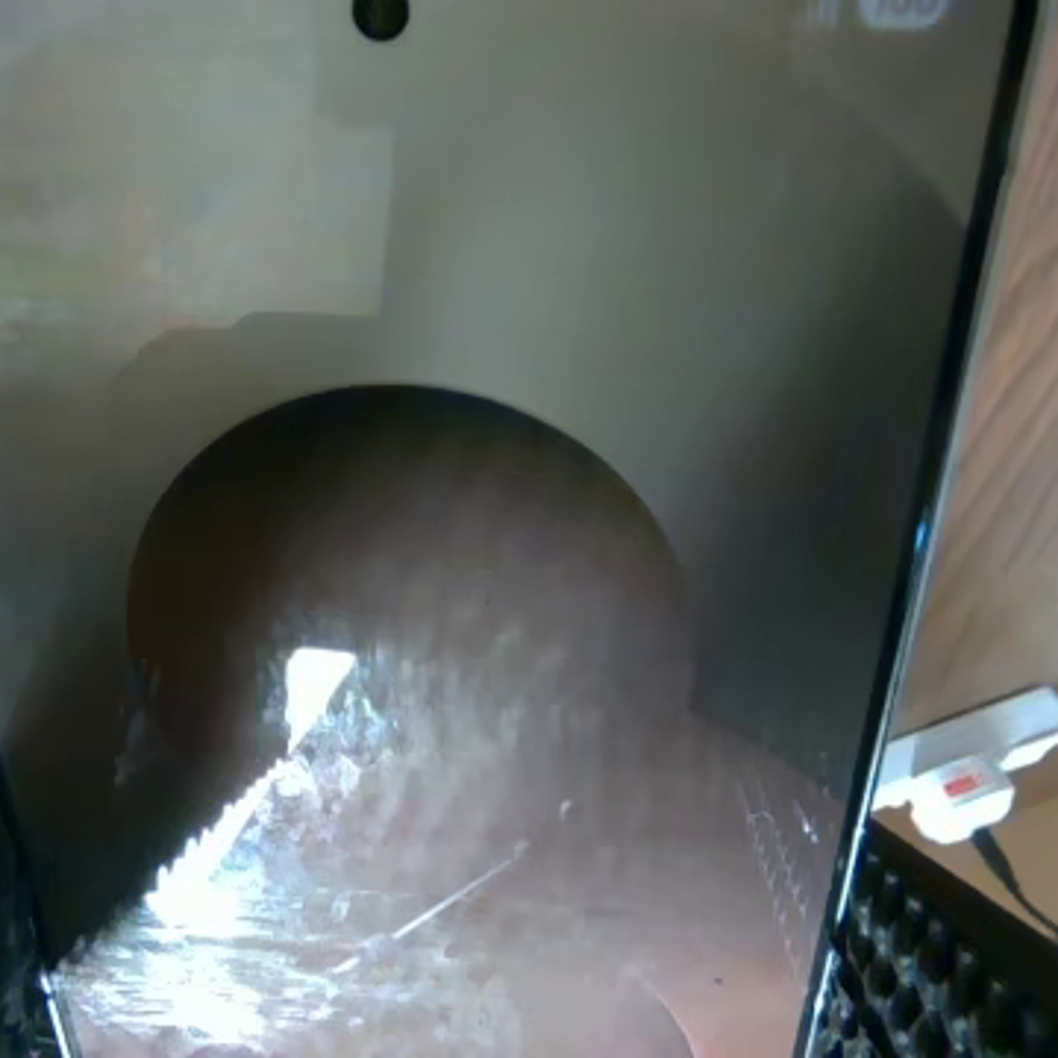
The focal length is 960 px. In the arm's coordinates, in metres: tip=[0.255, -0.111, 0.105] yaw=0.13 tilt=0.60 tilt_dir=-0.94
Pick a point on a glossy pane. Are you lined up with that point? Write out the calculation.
Glossy pane: at (445, 442)
Going straight down, the gripper lands at: (441, 868)
Offset right in the image ≈ 0.006 m
Offset up in the image ≈ 0.042 m
Image right, in the arm's axes = (cos(yaw), sin(yaw)) = (cos(0.13), sin(0.13)) = (0.992, 0.130)
Image up, in the arm's axes = (-sin(yaw), cos(yaw)) = (-0.130, 0.992)
Move = offset right × image right + offset up × image up = 0.006 × (0.992, 0.130) + 0.042 × (-0.130, 0.992) = (0.000, 0.042) m
New position = tip + move = (0.255, -0.111) + (0.000, 0.042) = (0.255, -0.069) m
Distance to move = √(0.000² + 0.042²) = 0.042 m
Lined up (within 0.02 m)? 0.042 ≥ 0.02, so no
